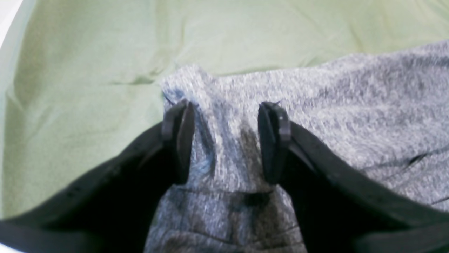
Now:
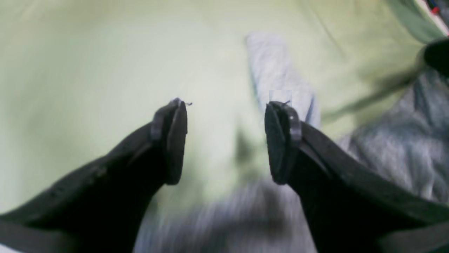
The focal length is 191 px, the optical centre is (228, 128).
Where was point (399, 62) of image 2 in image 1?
out of view
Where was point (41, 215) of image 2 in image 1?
on the gripper
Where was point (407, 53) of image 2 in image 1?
out of view
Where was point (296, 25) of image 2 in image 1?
out of view
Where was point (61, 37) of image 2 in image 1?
out of view
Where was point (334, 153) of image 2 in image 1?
on the gripper
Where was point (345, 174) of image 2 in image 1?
on the gripper
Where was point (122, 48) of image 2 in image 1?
out of view
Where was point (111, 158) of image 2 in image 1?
on the gripper
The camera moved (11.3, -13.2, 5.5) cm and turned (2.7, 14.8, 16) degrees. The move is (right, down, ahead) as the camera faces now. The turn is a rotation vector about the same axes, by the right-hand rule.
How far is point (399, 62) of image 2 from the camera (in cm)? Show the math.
In image 1: out of view, so can't triangulate
Depth by eye ~ 26.6 cm
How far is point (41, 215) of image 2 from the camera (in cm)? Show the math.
In image 1: it moves with the camera, so can't triangulate
Depth by eye ~ 4.6 cm
